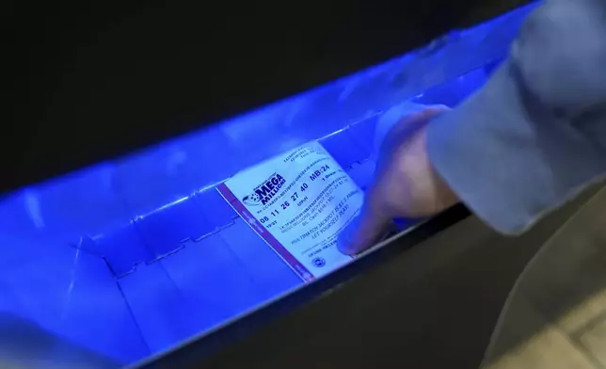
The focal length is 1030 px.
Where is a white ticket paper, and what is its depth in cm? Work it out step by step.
Location: (298, 207)
Edges: (249, 168), (349, 258)
Span in pixels = sqrt((349 - 249)^2 + (258 - 168)^2) = 135 px
True span ≈ 10.7 cm
Depth = focal length * true span / span in pixels = 1030 * 10.7 / 135 = 81.6 cm
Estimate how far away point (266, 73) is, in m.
0.549
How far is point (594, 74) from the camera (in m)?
0.583
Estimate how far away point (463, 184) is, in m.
0.607
